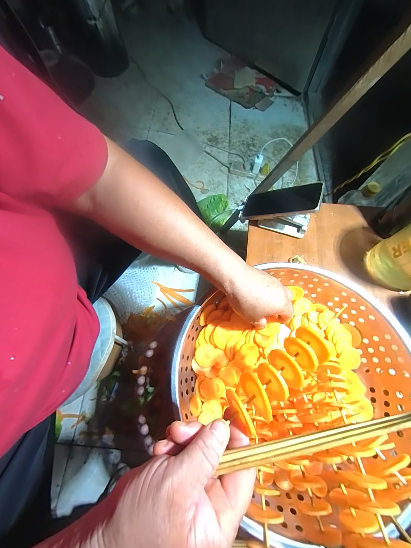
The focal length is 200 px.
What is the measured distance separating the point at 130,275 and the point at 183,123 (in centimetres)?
84.0

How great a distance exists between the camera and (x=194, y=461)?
0.142 m

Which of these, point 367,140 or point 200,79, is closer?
point 367,140

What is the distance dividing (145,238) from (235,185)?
2.453ft

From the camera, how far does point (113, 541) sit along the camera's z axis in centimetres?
12.1

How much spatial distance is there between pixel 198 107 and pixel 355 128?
2.426ft

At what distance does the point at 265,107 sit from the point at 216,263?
1218mm

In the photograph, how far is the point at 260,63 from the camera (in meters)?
1.094

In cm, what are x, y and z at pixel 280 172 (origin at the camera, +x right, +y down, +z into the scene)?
(15.5, -21.1, 41.4)

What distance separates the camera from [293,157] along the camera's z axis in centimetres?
37.4

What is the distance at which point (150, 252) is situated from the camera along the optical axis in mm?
270

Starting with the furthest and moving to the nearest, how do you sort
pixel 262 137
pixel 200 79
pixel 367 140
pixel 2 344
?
1. pixel 200 79
2. pixel 262 137
3. pixel 367 140
4. pixel 2 344

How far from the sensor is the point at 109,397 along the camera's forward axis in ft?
1.846

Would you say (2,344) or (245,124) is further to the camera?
(245,124)

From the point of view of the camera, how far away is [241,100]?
105.1 cm

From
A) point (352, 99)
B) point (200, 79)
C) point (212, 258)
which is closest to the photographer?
point (212, 258)

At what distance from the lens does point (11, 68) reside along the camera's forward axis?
0.461 feet

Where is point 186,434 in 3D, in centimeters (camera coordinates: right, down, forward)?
(-1.6, 13.4, 16.7)

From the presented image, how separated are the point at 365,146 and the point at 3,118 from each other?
41.68 inches

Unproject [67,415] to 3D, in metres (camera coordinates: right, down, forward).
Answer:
(-0.397, 0.407, 0.576)

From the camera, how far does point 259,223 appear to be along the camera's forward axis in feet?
1.577

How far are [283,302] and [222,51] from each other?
61.20 inches

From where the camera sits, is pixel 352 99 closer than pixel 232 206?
Yes
